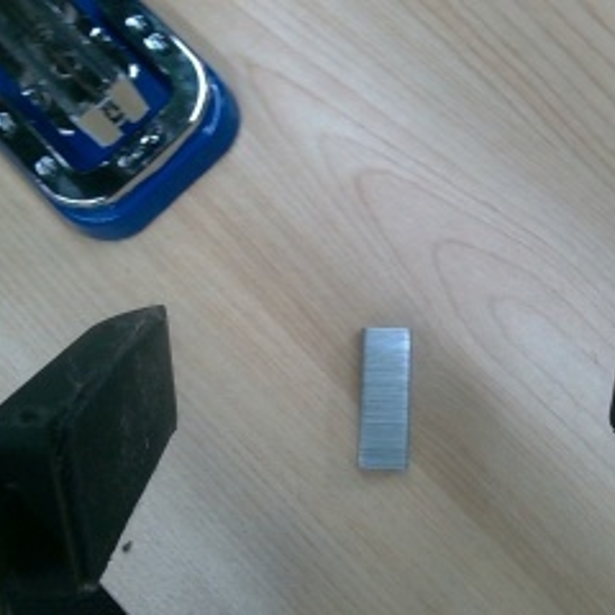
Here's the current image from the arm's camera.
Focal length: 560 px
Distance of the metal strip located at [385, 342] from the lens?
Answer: 14.4 cm, roughly.
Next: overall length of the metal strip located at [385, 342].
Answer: Around 3.5 cm, longest side.
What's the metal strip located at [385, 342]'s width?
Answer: Somewhere near 1.2 cm.
